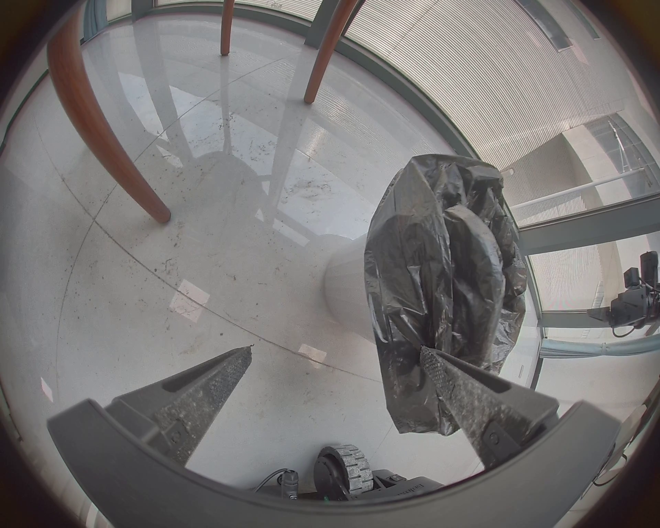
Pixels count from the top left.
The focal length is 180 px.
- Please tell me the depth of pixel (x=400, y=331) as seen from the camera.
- Approx. 0.09 m.
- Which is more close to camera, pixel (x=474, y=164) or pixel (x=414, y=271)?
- Pixel (x=414, y=271).
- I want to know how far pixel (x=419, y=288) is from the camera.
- Approx. 0.09 m.
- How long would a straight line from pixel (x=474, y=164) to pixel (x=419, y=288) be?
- Approx. 0.13 m.
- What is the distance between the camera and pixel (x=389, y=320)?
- Approx. 0.09 m.
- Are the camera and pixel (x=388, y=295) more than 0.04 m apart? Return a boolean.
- True
